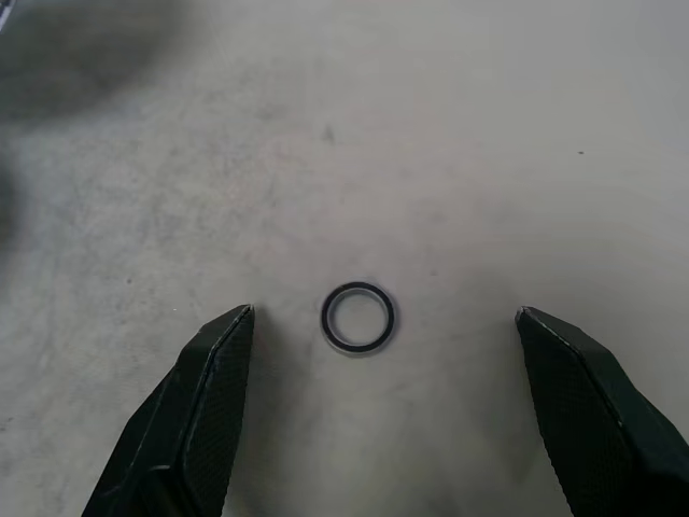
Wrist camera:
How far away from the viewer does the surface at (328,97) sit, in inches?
6 inches
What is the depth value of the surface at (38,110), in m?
0.15 metres
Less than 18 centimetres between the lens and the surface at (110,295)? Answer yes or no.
yes
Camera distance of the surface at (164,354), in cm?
11 centimetres
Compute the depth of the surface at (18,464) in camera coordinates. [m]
0.10 metres
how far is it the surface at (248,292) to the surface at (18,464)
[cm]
7 centimetres
